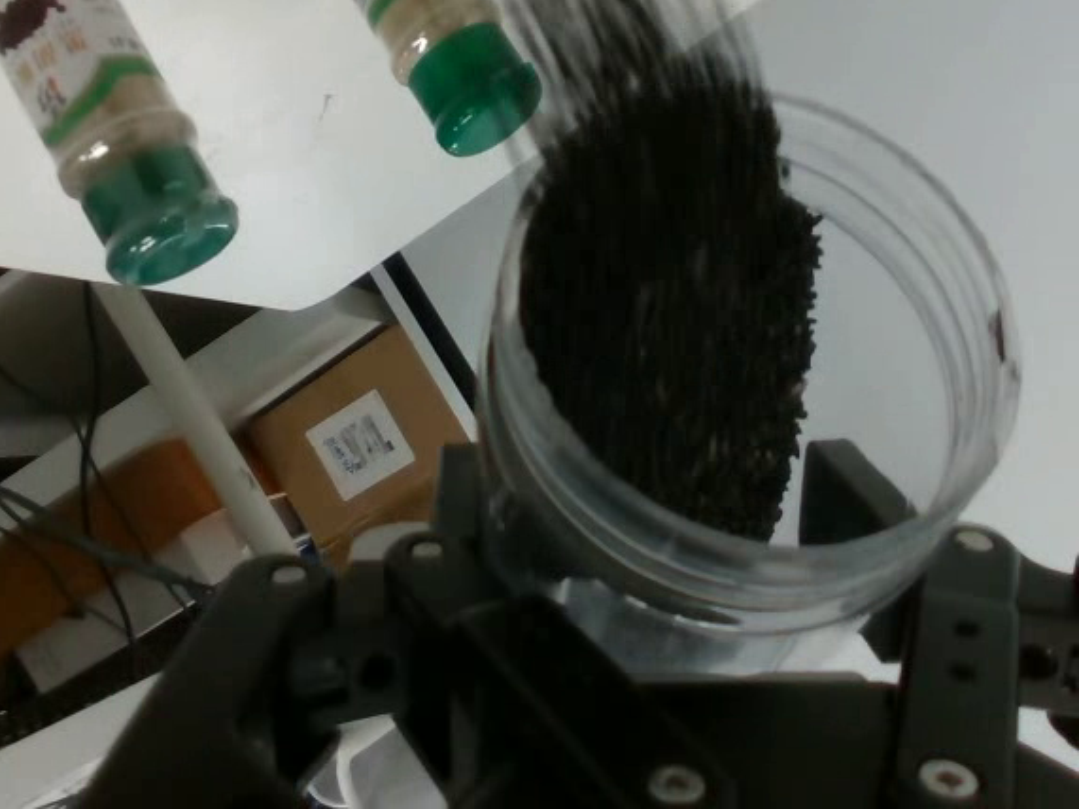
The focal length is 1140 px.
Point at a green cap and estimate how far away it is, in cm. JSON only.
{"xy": [471, 82], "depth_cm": 33.2}
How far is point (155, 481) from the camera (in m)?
1.241
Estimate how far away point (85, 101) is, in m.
0.294
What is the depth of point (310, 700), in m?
0.135
